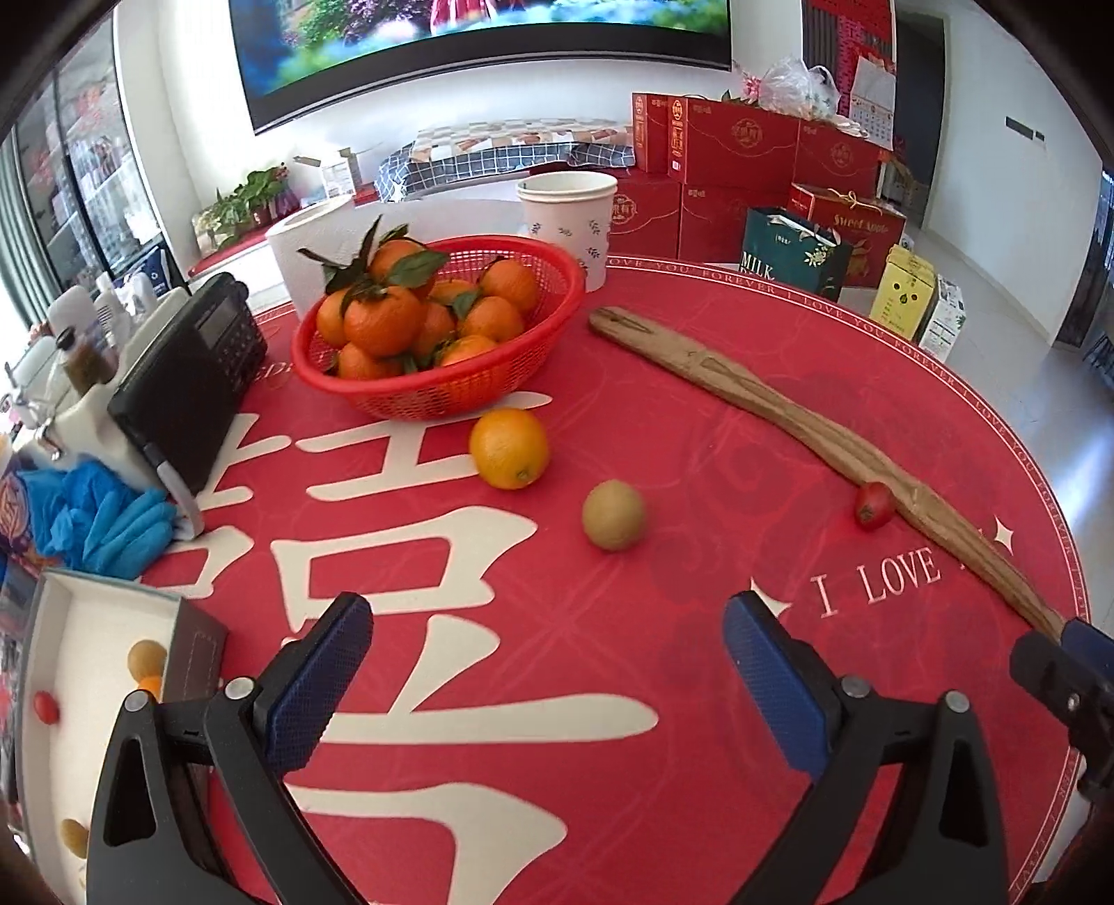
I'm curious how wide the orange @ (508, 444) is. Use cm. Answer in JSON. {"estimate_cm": 3.1}
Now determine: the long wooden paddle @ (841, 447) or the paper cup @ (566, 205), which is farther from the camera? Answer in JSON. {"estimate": "paper cup"}
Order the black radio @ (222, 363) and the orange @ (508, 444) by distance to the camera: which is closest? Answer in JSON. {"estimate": "orange"}
